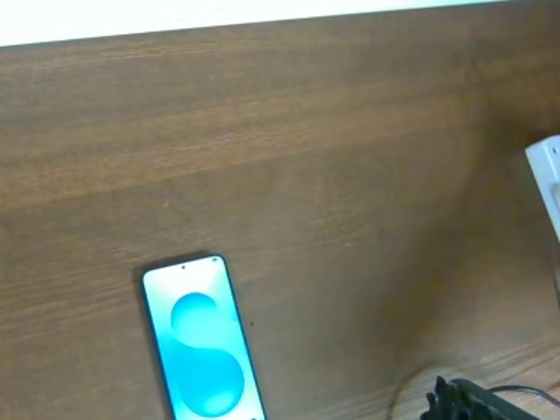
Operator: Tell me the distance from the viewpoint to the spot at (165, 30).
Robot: Around 476 millimetres.
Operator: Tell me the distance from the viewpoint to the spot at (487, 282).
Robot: Around 540 millimetres.
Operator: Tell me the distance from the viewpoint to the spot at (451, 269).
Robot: Around 527 millimetres.
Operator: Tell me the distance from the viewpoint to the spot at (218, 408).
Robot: Around 389 millimetres.
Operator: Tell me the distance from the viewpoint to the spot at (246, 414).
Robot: Around 397 millimetres.
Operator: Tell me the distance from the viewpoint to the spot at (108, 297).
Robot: Around 388 millimetres.
